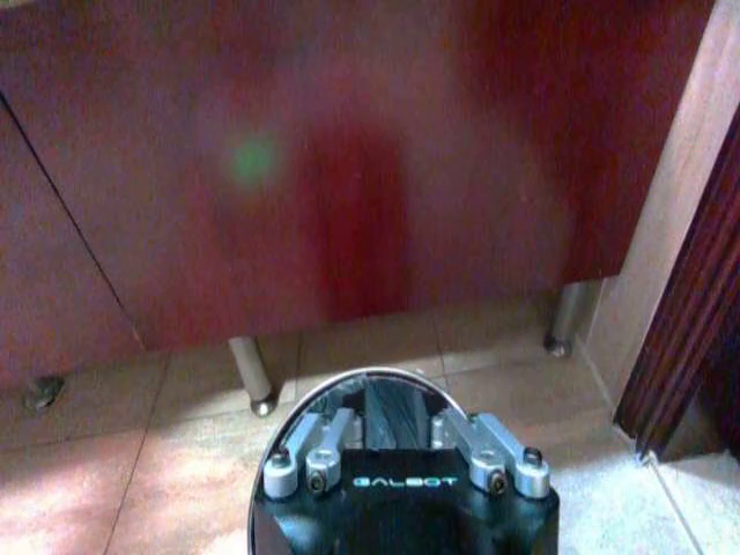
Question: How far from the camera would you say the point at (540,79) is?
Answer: Close to 43.6 centimetres.

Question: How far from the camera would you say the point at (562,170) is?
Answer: Close to 50.0 centimetres.

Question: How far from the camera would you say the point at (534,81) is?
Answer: Close to 43.7 centimetres.

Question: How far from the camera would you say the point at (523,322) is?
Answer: Close to 80.3 centimetres.

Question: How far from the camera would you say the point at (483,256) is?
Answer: Close to 55.7 centimetres.

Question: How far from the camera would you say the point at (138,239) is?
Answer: Close to 48.8 centimetres.

